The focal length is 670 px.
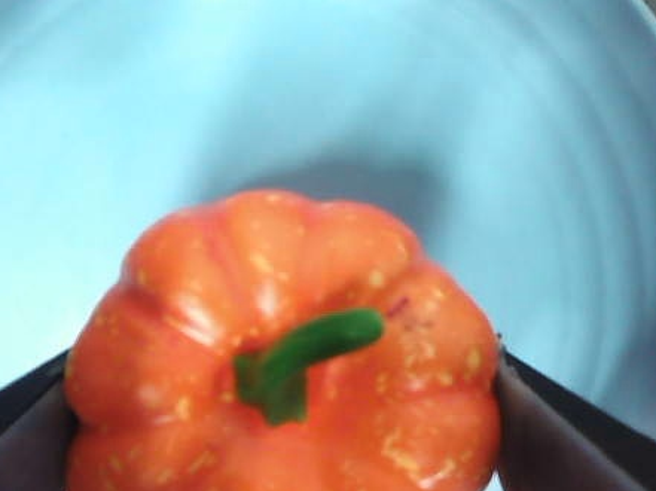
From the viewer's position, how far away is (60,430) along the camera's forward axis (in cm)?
11.2

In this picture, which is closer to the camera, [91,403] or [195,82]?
[91,403]

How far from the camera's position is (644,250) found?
157 mm

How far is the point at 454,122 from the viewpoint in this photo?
0.162 meters

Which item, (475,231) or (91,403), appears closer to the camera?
(91,403)

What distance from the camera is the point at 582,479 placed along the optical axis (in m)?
0.102

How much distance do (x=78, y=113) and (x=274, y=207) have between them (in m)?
0.071

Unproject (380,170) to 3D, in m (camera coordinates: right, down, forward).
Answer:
(0.013, -0.018, 0.164)

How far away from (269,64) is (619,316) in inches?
4.00

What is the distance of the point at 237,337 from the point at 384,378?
0.025 metres

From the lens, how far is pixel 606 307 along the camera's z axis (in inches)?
6.42

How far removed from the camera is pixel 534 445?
111 millimetres

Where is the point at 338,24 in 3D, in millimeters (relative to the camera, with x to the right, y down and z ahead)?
(2, -53, 160)

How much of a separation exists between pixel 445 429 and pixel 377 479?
0.013 meters

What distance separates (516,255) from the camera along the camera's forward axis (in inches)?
6.49

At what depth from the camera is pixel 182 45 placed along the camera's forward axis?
0.527ft

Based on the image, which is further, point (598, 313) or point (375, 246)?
point (598, 313)

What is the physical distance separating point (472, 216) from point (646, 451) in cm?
7.7

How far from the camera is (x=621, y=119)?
15.2 cm

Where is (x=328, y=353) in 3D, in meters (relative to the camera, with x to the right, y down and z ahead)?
(0.000, 0.016, 0.101)

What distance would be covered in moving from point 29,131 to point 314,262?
0.090 meters
